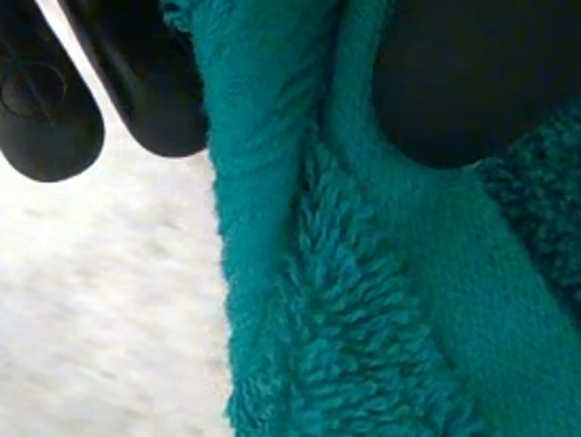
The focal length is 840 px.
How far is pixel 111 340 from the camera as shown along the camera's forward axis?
0.57 m

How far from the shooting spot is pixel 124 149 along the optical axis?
642 millimetres

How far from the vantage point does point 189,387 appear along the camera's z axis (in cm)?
56.1

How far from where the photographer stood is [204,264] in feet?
1.98

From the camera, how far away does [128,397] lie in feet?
1.82
